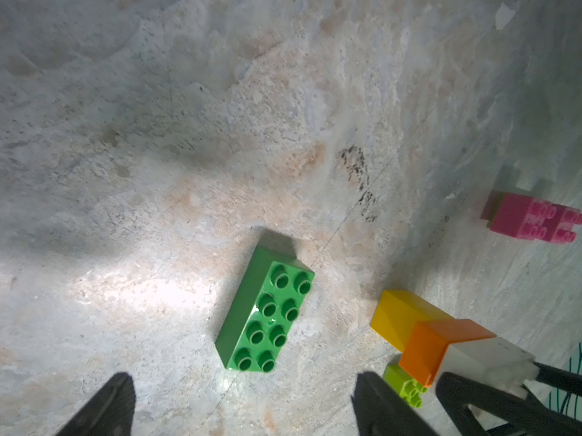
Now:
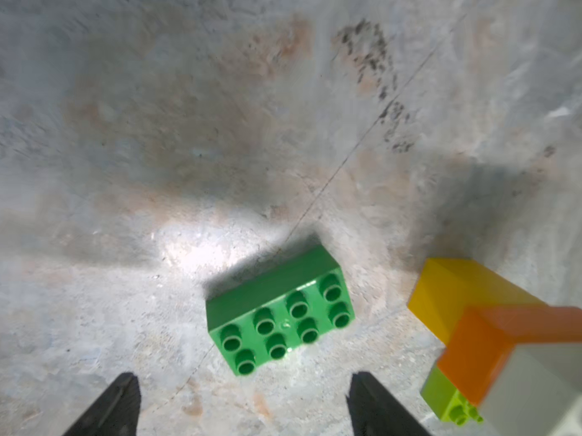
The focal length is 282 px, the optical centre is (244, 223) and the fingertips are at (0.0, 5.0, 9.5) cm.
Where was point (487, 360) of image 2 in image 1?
[433, 356]
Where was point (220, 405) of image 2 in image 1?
[238, 425]
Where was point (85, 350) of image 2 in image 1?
[140, 388]
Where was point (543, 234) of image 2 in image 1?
[445, 270]
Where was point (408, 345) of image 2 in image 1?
[370, 355]
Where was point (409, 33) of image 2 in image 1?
[376, 152]
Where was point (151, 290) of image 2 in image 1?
[202, 330]
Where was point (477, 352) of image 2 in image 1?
[427, 351]
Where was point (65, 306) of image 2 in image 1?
[132, 350]
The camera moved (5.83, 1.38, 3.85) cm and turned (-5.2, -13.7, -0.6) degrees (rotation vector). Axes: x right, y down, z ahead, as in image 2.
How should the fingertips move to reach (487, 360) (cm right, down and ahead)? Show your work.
Match in image 1: (433, 356)
Lens distortion: small
Corrected for the turn = (433, 356) rotated by (5.2, 13.7, 0.6) degrees = (538, 354)
Shift in x = 538 − 487 = 51 px
Pixels from centre = 538 − 244 = 294 px
Depth = (focal length × move right − pixels from centre × move ahead) / shift = (282 × 5.83 − 294 × 3.85) / 51 = (1644.06 − 1131.9) / 51 = 512.16 / 51 = 10.0 cm
Right of the camera ≈ 8.7 cm
Down from the camera ≈ 4.6 cm
From the fingertips = (right, down, depth) − fingertips = (8.7, 4.6, 10.0) − (0.0, 5.0, 9.5) = (8.7, -0.4, 0.5) cm
Between the fingers? no
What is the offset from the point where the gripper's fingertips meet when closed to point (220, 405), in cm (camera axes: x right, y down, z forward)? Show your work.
Match in image 1: (238, 425)
Lens distortion: small
Corrected for the turn = (238, 425) rotated by (5.2, 13.7, 0.6) degrees = (303, 393)
Shift in x = 303 − 220 = 83 px
Pixels from centre = 303 − 244 = 59 px
Depth = (focal length × move right − pixels from centre × move ahead) / shift = (282 × 5.83 − 59 × 3.85) / 83 = (1644.06 − 227.15) / 83 = 1416.91 / 83 = 17.1 cm
Right of the camera ≈ -1.5 cm
Down from the camera ≈ 10.4 cm
From the fingertips = (right, down, depth) − fingertips = (-1.5, 10.4, 17.1) − (0.0, 5.0, 9.5) = (-1.5, 5.4, 7.6) cm
Between the fingers? no
